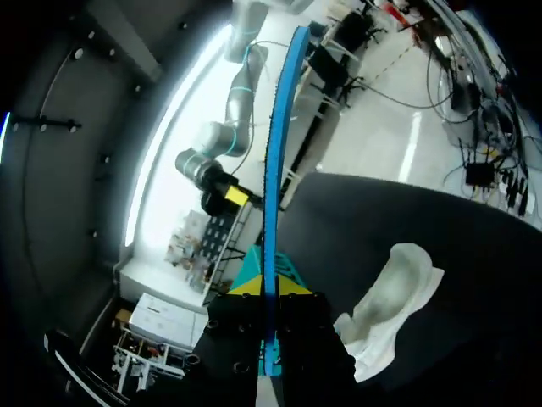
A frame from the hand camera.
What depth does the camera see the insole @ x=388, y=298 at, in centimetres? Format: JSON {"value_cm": 19.5}
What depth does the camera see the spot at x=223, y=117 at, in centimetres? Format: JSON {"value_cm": 273.4}
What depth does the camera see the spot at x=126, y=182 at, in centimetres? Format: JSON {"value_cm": 239.4}
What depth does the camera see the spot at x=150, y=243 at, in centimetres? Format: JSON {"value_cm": 302.4}
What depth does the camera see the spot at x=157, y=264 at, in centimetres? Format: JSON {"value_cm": 314.1}
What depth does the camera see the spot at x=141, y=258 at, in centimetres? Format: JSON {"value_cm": 304.1}
